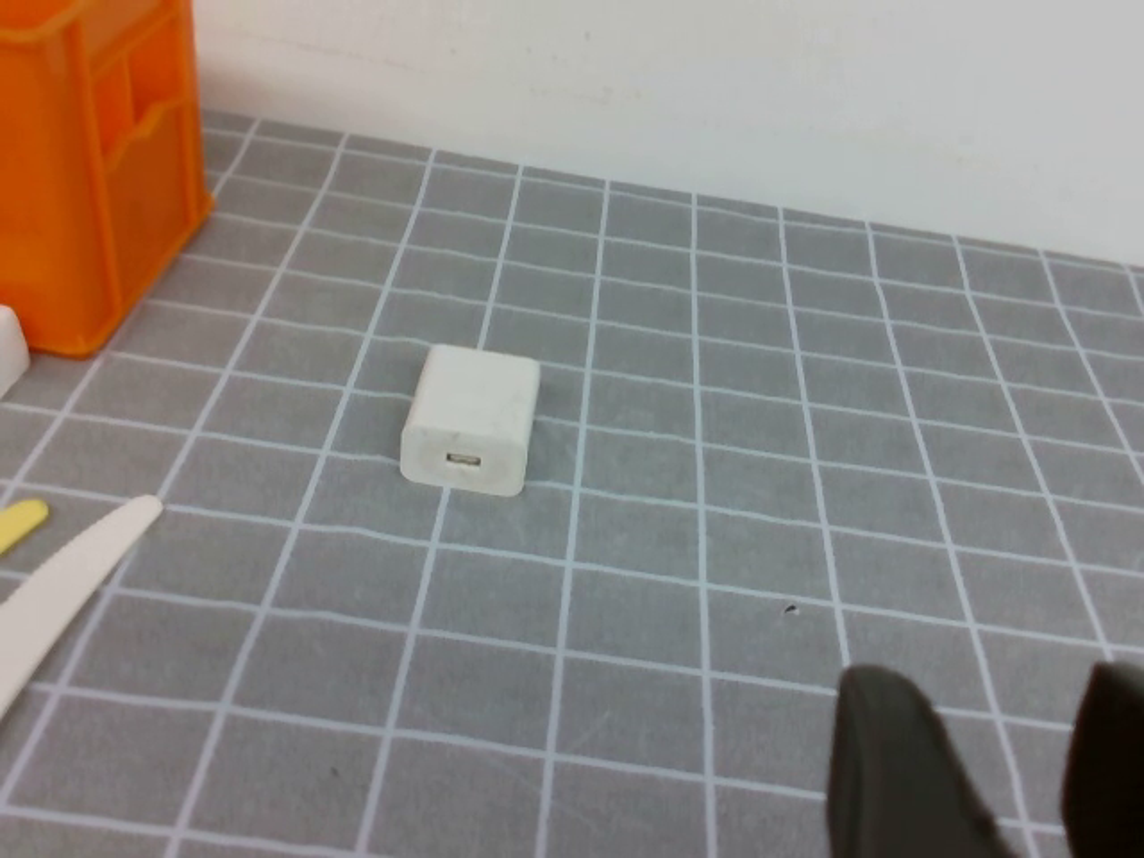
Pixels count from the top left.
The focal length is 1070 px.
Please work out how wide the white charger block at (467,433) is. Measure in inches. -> 1.7 in
